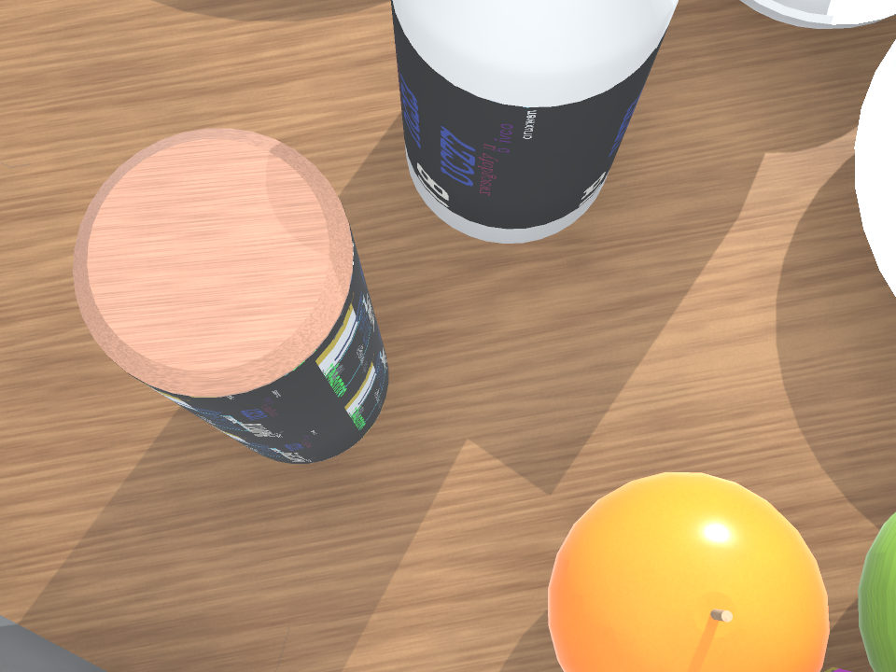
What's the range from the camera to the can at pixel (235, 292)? 19.4 centimetres
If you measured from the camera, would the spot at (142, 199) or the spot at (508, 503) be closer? the spot at (142, 199)
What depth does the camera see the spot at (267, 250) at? 19.5 centimetres
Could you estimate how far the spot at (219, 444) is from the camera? 32.2 centimetres
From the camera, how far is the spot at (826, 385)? 32.6 centimetres
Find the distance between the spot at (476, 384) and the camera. 32.6 centimetres
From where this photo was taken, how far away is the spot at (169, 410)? 32.4 centimetres
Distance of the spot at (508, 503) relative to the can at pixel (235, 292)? 14.9 centimetres
